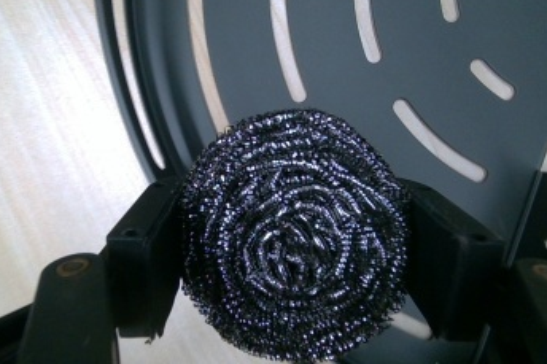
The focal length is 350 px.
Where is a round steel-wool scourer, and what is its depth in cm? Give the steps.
Pixel: (296, 199)
Endpoints: (185, 235), (407, 235)
Apparent size = 407 - 185 = 222 px
Actual size ≈ 4.6 cm
Distance from the camera = focal length · actual size / apparent size = 350 · 4.6 / 222 = 7.3 cm
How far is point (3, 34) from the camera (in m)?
0.173
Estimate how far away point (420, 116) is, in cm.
16.6
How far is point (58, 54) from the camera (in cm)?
17.2
